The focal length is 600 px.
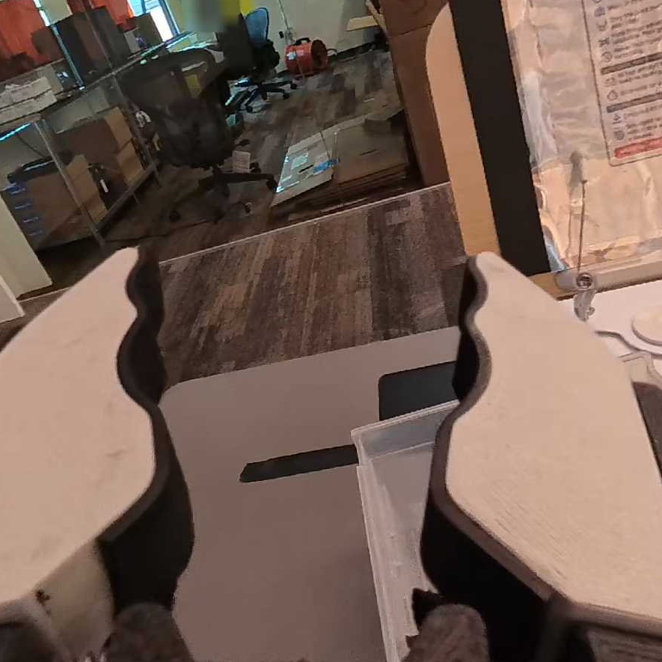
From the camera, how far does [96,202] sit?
3.65 meters

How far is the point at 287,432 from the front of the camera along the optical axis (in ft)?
2.02

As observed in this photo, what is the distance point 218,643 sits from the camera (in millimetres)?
449

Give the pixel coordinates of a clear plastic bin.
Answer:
(381, 509)

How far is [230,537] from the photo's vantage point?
0.53m

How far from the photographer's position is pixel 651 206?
1.426ft

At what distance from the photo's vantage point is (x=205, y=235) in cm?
333.0

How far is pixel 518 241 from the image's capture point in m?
0.46
